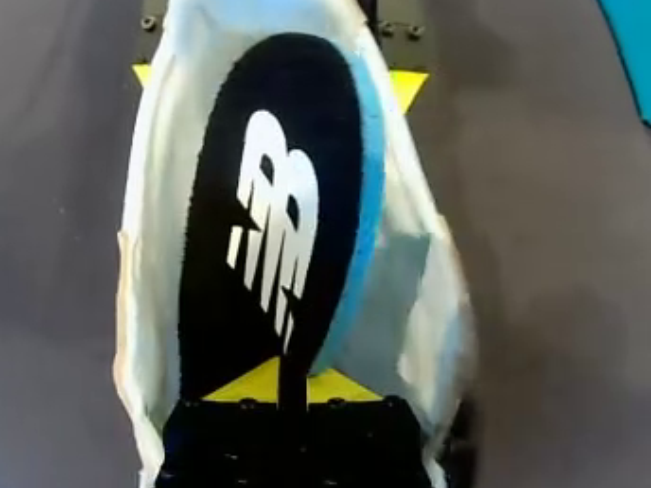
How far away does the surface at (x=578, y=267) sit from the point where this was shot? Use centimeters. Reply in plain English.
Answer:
The surface at (x=578, y=267) is at a depth of 18.2 cm.
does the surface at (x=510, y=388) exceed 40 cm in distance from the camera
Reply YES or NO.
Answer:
NO
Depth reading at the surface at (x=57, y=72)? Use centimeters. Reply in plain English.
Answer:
The camera sees the surface at (x=57, y=72) at a depth of 20.2 cm.
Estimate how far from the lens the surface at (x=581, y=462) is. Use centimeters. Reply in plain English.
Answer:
The surface at (x=581, y=462) sits 16.7 cm from the camera.
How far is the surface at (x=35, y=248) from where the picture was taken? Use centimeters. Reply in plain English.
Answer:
The surface at (x=35, y=248) lies at roughly 18.7 cm from the camera.
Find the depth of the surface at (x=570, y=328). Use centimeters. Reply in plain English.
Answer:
The z-distance from the camera to the surface at (x=570, y=328) is 17.8 cm.
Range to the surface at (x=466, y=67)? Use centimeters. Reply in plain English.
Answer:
Seen from the camera, the surface at (x=466, y=67) lies at a depth of 19.7 cm.
